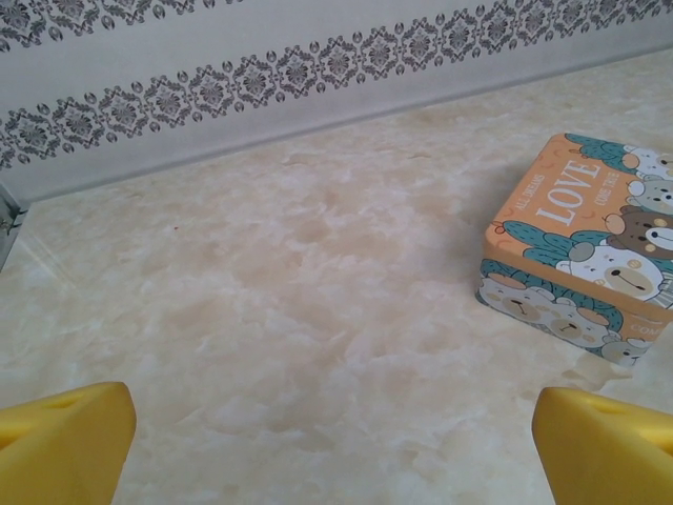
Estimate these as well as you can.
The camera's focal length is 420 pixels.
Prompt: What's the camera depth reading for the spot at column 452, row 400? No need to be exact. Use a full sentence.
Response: The distance from the camera to the spot at column 452, row 400 is 12 inches.

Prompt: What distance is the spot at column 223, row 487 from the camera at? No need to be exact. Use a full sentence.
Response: The picture puts the spot at column 223, row 487 at a depth of 11 inches.

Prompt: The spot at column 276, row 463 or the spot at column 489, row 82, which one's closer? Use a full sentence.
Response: Of the spot at column 489, row 82 and the spot at column 276, row 463, the camera is closer to the spot at column 276, row 463.

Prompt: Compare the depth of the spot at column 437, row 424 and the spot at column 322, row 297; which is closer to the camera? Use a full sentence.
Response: Comparing the spot at column 437, row 424 and the spot at column 322, row 297, the smaller distance from the camera belongs to the spot at column 437, row 424.

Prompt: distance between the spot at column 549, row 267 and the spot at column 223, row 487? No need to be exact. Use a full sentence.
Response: Between the spot at column 549, row 267 and the spot at column 223, row 487, the distance is 10 inches.

